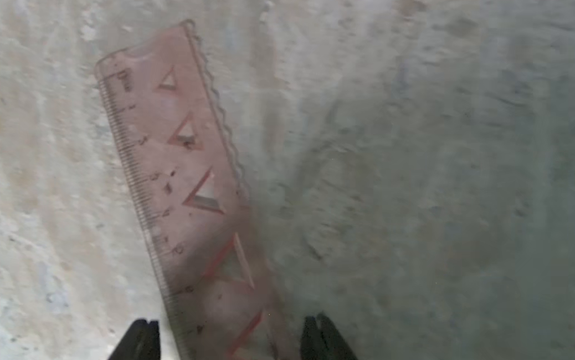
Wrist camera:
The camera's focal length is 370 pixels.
i need the depth for the point at (453,125)
Give it in centimetres.
10.6

camera to the point at (570,261) distance pls
Give it in centimetres.
11.0

In this picture, how far from the camera is the point at (430,99), in centimetres?
10.6

Along the viewing direction, how far away is the point at (20,35), in centimetres?
10.1

I want to know how far the point at (181,326) is from the point at (20,35). Give it in centimetres.
9.7

